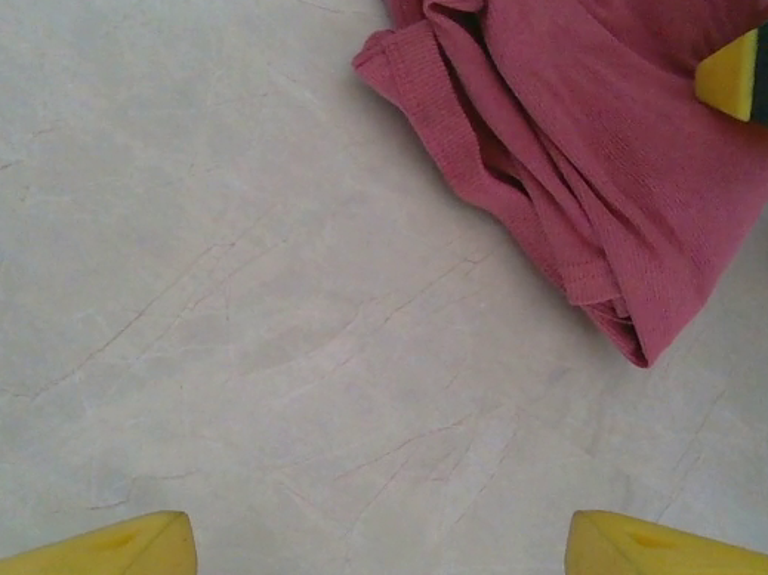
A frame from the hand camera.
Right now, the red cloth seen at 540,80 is 19 cm from the gripper tips.
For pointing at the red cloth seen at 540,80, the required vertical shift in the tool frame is up.
